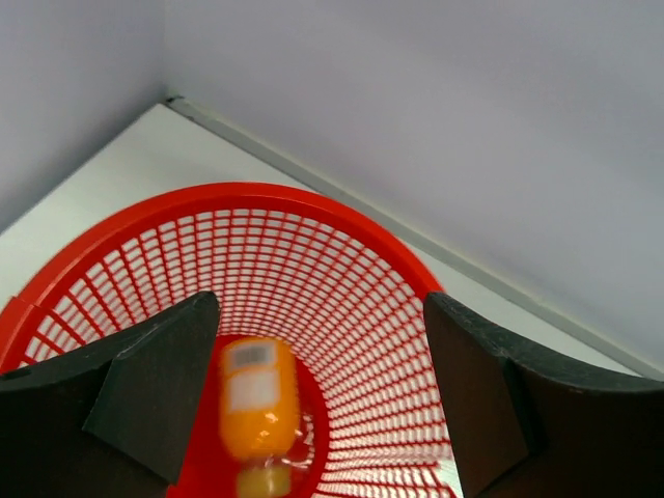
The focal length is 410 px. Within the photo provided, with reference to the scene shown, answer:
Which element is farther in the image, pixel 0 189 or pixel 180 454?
pixel 0 189

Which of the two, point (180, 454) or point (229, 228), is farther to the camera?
point (229, 228)

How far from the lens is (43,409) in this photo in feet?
0.199

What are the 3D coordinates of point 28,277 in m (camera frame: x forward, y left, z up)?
(0.396, 0.302, -0.022)

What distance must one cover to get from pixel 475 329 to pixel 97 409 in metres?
0.085

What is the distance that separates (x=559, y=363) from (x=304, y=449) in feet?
1.110

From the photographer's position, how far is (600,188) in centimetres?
43.9

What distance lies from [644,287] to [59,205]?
70.6 centimetres

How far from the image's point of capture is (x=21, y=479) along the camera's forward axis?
6.1 cm

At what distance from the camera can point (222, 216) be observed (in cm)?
26.7

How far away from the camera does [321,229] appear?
11.00 inches

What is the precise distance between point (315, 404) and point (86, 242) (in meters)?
0.250

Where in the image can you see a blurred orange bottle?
(254, 398)

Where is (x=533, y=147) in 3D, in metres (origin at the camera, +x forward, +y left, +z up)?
(0.435, -0.215, 0.115)

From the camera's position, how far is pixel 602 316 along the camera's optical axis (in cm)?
57.6

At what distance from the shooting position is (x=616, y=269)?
50.8 cm

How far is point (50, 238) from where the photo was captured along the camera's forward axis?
1.382ft

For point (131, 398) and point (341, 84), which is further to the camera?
point (341, 84)
